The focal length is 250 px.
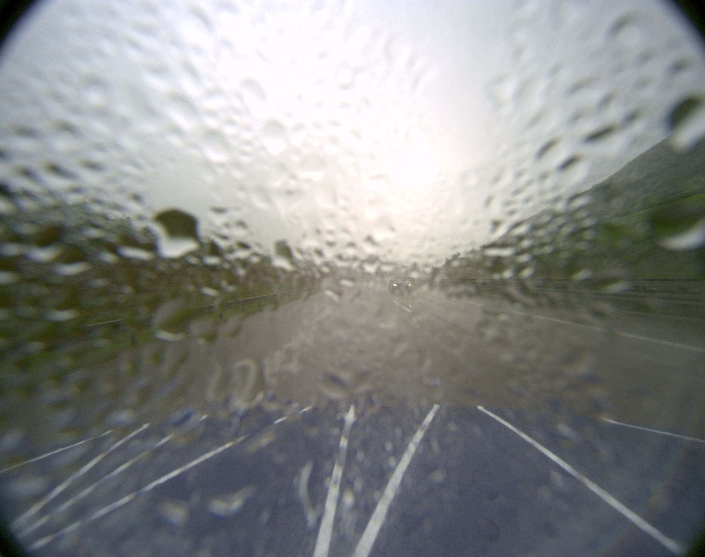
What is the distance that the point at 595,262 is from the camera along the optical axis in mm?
36261

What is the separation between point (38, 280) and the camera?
9.15 metres

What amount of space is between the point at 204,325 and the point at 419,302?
12.1m

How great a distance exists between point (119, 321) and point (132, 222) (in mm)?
10585

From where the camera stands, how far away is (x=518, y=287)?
17.6 m

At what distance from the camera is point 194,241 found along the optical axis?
73.3 feet

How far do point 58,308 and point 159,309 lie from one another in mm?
3443

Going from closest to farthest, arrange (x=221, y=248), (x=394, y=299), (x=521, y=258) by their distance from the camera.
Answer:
(x=394, y=299), (x=221, y=248), (x=521, y=258)

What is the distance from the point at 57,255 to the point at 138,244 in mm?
5741

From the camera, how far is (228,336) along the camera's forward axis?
7673 millimetres

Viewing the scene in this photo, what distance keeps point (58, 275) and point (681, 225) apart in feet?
177

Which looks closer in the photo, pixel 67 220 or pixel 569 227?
pixel 67 220

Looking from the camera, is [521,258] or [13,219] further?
[521,258]

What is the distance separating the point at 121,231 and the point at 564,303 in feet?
84.6

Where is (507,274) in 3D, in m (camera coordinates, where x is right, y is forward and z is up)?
(35.41, 57.21, 1.46)

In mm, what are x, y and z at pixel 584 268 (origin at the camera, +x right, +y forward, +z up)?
(34473, 37030, 1946)

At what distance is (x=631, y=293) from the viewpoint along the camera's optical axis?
35.9 ft

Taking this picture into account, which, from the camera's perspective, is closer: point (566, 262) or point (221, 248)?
point (221, 248)

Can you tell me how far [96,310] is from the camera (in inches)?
370

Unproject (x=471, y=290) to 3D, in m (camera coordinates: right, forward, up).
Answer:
(10.87, 22.85, -0.85)

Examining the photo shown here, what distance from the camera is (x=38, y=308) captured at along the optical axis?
26.2ft

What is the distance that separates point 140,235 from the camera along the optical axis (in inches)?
669

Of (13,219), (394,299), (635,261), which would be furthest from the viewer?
(635,261)
